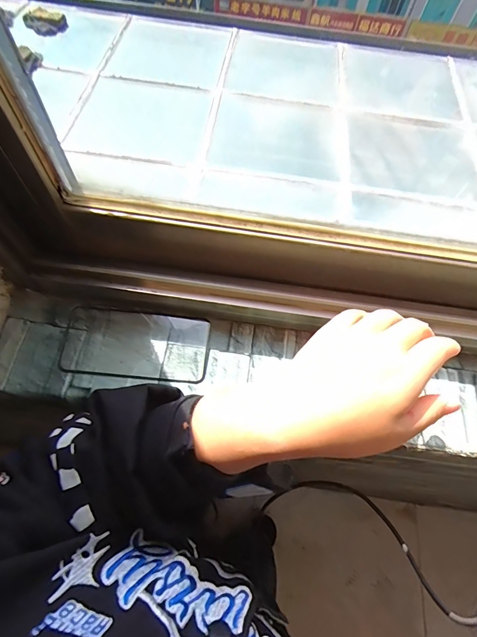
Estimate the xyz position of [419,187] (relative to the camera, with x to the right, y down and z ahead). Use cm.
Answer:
(98.0, -71.0, 187.6)

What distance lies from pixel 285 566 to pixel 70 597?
3.645 feet

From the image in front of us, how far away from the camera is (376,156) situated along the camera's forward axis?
6.223ft

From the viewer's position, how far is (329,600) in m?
1.056

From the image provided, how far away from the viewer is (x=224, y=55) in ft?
7.244

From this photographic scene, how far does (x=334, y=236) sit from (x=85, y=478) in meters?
0.280

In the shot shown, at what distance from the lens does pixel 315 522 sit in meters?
1.140

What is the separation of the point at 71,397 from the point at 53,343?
0.197 ft

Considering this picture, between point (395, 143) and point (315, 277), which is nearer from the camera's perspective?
point (315, 277)

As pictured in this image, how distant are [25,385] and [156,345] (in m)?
0.126

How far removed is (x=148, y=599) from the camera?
0.714ft

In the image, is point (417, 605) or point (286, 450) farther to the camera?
point (417, 605)

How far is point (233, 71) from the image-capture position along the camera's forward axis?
218.8 centimetres

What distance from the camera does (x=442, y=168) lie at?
189.7cm

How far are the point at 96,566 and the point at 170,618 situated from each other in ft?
0.198

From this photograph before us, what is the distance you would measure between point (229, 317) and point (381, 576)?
1.148 m

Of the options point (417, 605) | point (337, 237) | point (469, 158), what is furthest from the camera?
point (469, 158)

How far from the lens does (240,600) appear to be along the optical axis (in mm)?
242

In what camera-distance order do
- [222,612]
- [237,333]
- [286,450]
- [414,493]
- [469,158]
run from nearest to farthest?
[286,450]
[222,612]
[237,333]
[414,493]
[469,158]

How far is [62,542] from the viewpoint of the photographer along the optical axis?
0.711ft

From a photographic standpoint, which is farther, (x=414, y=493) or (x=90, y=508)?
(x=414, y=493)

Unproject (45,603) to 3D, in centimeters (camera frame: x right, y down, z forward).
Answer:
(-11.1, 16.4, 20.0)

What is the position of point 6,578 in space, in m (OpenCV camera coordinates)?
(-0.125, 0.140, 0.187)
